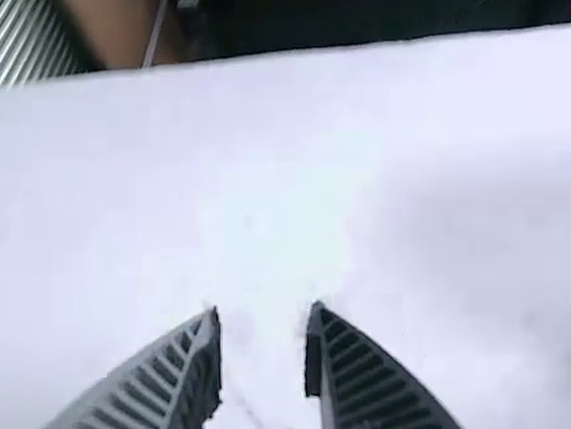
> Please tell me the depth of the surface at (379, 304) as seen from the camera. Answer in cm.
28.8
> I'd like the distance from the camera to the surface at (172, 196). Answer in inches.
13.3
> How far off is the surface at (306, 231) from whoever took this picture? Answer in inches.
12.5
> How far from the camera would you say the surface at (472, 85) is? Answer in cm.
38.3
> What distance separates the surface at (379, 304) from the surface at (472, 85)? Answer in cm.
17.2
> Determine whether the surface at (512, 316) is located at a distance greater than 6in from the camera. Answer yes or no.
yes
